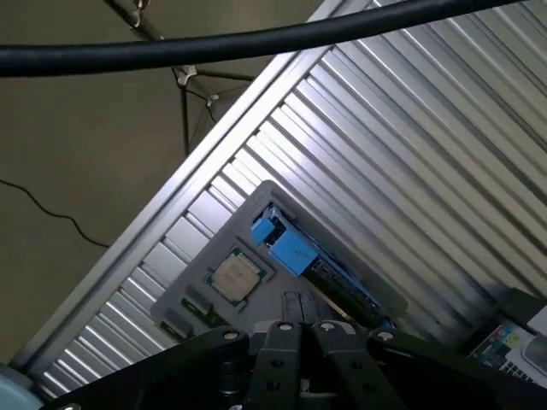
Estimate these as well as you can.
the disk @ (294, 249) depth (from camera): 214 mm
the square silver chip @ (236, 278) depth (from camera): 361 mm
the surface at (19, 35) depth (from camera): 1195 mm
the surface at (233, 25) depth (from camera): 1177 mm
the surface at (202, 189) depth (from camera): 374 mm
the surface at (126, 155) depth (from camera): 1209 mm
